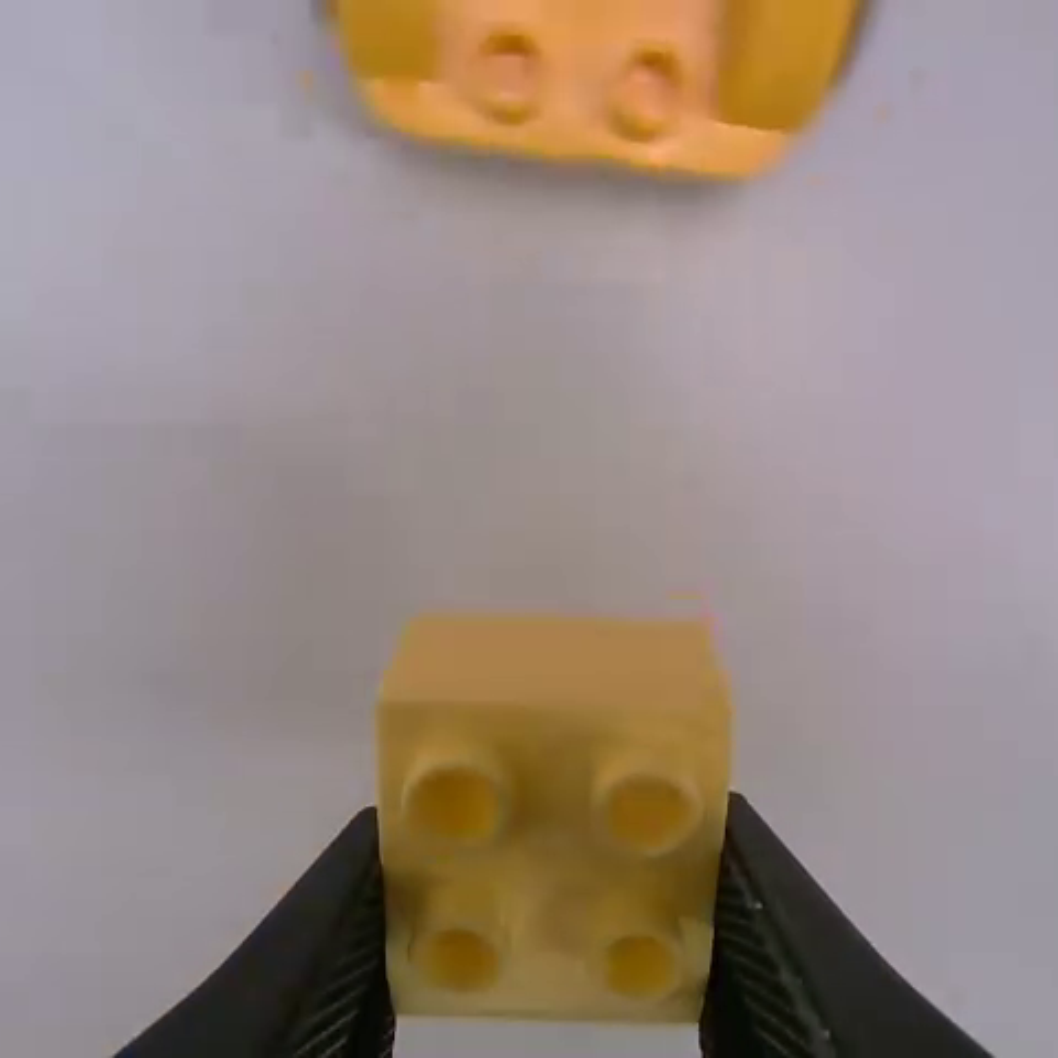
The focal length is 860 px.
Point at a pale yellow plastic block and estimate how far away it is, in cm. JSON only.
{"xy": [556, 748], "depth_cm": 7.7}
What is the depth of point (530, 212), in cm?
12.1
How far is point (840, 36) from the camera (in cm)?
9.0
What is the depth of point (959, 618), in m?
0.138
